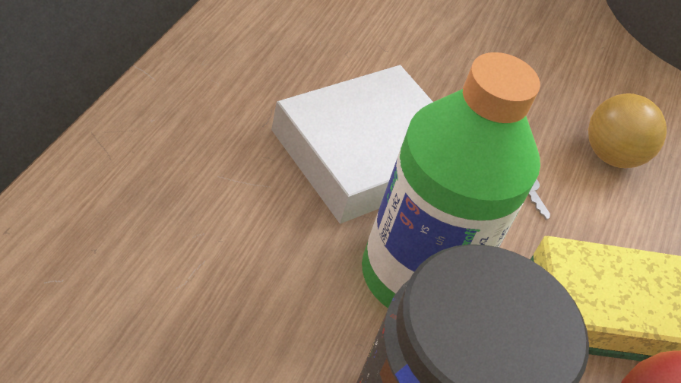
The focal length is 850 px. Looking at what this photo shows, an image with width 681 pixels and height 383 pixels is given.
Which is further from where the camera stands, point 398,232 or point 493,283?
point 398,232

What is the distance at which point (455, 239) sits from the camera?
39.5cm

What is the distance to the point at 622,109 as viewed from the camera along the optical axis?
52.4cm

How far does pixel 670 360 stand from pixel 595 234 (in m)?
0.127

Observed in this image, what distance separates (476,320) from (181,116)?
0.252m

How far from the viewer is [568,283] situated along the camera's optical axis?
1.478 feet

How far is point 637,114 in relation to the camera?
1.707 feet

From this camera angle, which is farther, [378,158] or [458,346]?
[378,158]

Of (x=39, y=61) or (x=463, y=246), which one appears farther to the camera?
(x=39, y=61)

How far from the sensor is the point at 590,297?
0.447 metres

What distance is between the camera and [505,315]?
13.12 inches

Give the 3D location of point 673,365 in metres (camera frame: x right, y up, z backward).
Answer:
(0.153, -0.080, -0.392)

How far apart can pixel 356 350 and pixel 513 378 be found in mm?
127

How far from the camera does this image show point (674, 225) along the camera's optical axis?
529 mm

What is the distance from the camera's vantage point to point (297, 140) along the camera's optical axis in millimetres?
491

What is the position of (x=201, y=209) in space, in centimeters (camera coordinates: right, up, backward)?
(-7.6, -1.0, -46.8)

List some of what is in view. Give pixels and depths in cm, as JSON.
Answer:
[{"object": "box", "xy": [350, 137], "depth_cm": 48.9}, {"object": "bottle", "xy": [457, 173], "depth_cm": 37.1}, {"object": "ball", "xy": [627, 131], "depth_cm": 52.0}]

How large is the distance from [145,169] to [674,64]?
400 mm
